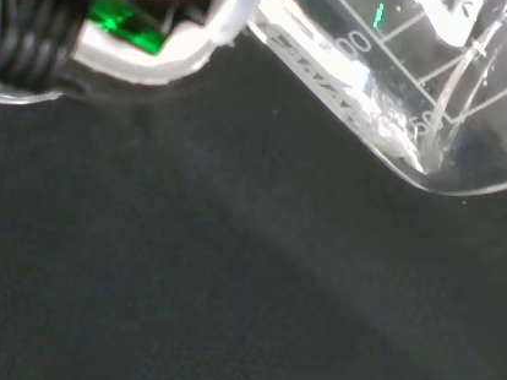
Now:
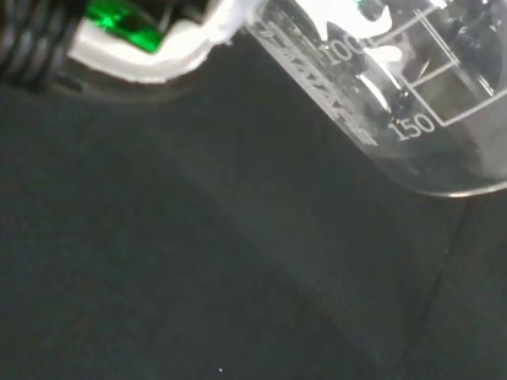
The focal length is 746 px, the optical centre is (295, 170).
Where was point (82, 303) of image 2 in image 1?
[144, 346]
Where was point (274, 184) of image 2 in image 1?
[336, 222]
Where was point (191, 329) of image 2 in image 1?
[257, 373]
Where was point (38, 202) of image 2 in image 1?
[97, 246]
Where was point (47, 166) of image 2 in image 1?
[104, 210]
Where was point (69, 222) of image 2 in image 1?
[128, 265]
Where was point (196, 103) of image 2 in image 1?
[250, 144]
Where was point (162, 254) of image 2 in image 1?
[223, 296]
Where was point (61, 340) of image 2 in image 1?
out of view
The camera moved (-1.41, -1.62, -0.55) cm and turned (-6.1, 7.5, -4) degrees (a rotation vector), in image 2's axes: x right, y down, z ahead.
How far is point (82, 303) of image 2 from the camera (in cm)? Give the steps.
Same point in image 1: (144, 346)
Lens distortion: small
Without the rotation = (144, 346) rotated by (6.1, -7.5, 4) degrees = (33, 254)
Disparity in x = 33 − 82 = -49 px
Pixels from centre = 33 − 295 = -262 px
Depth = (focal length × move right − pixels from centre × move ahead) / disparity = (746 × (-1.41) − (-262) × (-0.55)) / (-49) = (-1051.86 − 144.1) / (-49) = -1195.96 / (-49) = 24.4 cm
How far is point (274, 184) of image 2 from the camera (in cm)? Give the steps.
Same point in image 1: (336, 222)
Lens distortion: small
Without the rotation = (336, 222) rotated by (6.1, -7.5, 4) degrees = (237, 142)
Disparity in y = 142 − 184 = -42 px
Pixels from centre = 142 − 170 = -28 px
Depth = (focal length × move down − pixels from centre × move ahead) / disparity = (746 × (-1.62) − (-28) × (-0.55)) / (-42) = (-1208.52 − 15.4) / (-42) = -1223.92 / (-42) = 29.1 cm
